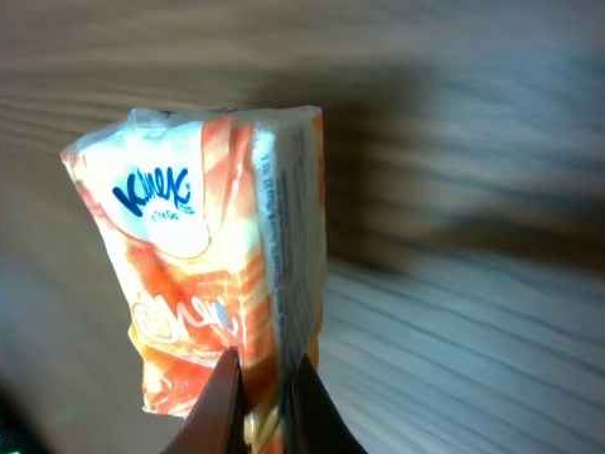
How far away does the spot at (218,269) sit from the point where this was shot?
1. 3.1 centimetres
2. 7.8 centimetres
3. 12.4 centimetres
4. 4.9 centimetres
2
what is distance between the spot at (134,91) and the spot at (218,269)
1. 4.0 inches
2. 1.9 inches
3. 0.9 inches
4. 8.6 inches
1
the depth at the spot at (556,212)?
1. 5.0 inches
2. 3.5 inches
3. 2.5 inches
2
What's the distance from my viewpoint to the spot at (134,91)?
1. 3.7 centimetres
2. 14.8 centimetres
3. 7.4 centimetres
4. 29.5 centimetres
2
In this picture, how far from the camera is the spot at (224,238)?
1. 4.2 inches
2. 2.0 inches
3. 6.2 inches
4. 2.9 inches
4
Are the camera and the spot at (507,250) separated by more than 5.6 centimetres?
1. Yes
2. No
1
